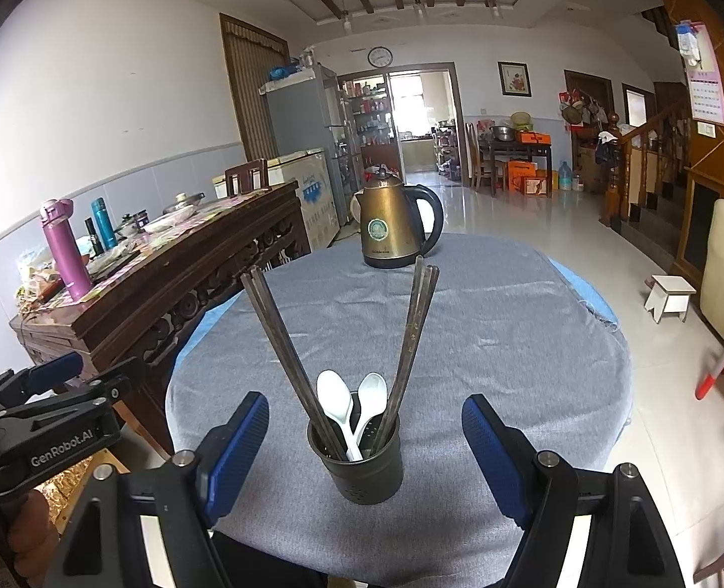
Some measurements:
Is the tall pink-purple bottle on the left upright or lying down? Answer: Upright
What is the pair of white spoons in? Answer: The white spoons are in a dark holder on the table.
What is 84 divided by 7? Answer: 84 divided by 7 is 12.
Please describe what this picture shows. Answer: A robot gripper faces a cloth-covered table with a kettle and a container of utensils, in a home with a wooden sideboard, a staircase and a doorway at the back.
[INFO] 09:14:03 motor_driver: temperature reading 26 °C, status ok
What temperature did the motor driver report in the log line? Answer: 26 °C
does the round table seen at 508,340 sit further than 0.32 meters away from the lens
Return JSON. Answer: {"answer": true}
